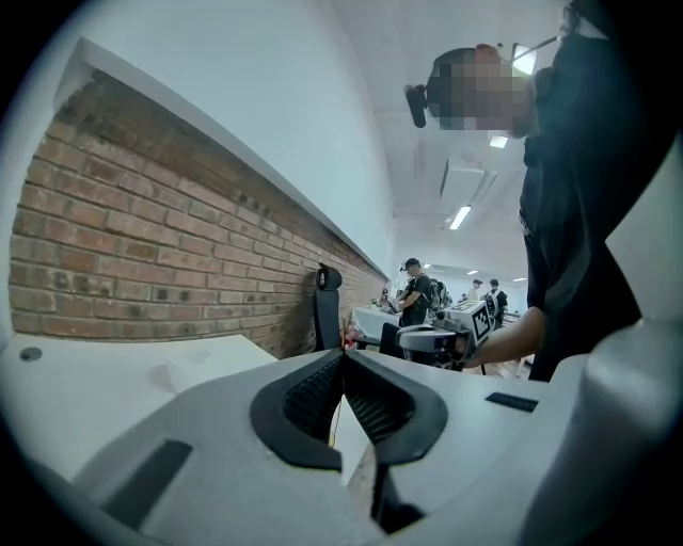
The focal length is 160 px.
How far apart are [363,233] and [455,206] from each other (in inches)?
95.95

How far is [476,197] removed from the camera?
2199 mm

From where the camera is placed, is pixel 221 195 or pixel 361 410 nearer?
pixel 361 410

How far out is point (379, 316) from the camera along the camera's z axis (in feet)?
6.353

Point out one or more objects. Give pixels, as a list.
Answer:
- cup [194, 371]

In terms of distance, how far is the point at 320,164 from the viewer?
791 mm

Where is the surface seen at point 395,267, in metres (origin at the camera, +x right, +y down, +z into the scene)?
(1.571, -0.107, 4.549)

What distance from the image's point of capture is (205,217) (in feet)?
1.476

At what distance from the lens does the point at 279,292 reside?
2.783ft

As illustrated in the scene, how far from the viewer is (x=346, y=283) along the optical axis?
177.8 centimetres

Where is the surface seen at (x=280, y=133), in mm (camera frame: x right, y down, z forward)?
(-240, -540, 499)

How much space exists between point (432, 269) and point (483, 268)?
1.411 m

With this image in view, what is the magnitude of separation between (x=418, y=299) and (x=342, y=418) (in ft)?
6.910

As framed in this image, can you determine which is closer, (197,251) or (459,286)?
(197,251)

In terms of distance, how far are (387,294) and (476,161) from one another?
12.327 ft

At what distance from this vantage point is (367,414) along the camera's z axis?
0.073 meters

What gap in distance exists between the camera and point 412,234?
4.296m
